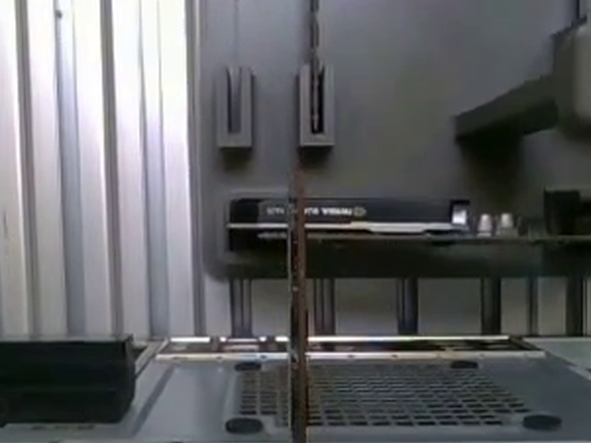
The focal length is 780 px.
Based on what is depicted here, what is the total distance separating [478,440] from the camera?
0.652ft

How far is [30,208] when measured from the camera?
1.168 ft

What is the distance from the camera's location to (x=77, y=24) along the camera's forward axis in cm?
35.8

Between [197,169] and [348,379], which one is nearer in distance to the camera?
[348,379]

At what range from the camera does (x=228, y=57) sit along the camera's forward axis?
0.357m

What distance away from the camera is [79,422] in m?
0.208

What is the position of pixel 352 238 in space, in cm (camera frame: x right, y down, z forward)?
(2.0, 0.6, 28.7)

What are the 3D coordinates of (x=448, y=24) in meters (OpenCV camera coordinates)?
(0.068, -0.088, 0.362)

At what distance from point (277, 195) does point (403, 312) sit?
0.081 metres

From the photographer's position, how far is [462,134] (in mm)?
351

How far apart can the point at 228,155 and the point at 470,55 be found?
11.8 centimetres

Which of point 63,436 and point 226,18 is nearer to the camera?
point 63,436

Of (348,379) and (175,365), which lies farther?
(175,365)

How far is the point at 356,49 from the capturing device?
36.0 cm

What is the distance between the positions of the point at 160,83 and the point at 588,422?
0.236 m

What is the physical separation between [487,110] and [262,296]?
0.130m

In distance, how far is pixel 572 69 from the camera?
0.230 metres
